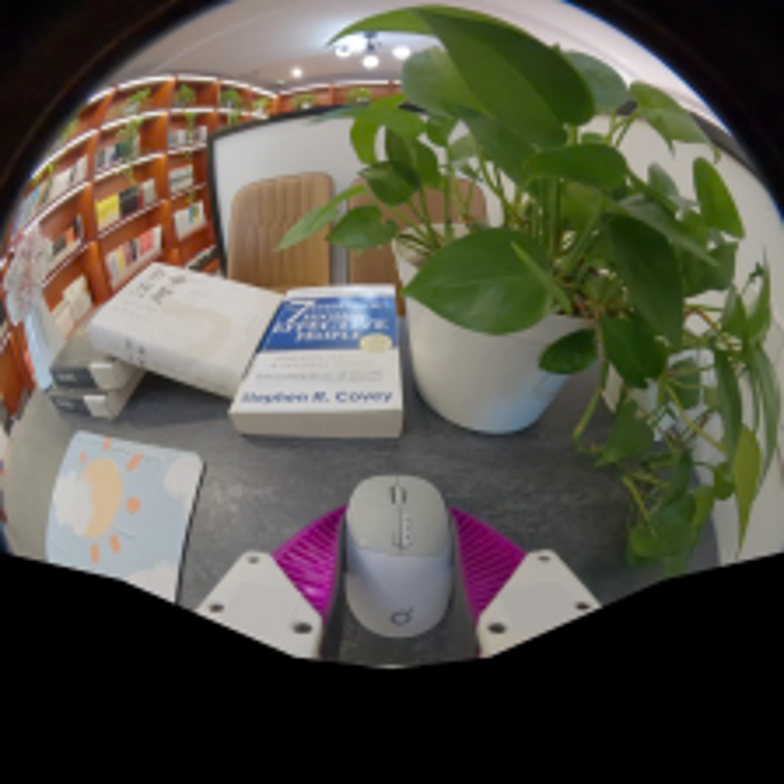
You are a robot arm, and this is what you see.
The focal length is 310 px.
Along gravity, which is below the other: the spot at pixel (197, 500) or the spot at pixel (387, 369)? spot at pixel (197, 500)
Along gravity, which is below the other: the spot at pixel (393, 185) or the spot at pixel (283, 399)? spot at pixel (283, 399)
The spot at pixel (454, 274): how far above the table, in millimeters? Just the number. 161
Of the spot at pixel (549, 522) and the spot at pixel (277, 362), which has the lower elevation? spot at pixel (549, 522)
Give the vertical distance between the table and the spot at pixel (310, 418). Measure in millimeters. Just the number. 23
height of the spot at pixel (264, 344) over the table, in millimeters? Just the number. 30
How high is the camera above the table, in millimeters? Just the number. 198
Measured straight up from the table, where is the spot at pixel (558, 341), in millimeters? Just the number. 112
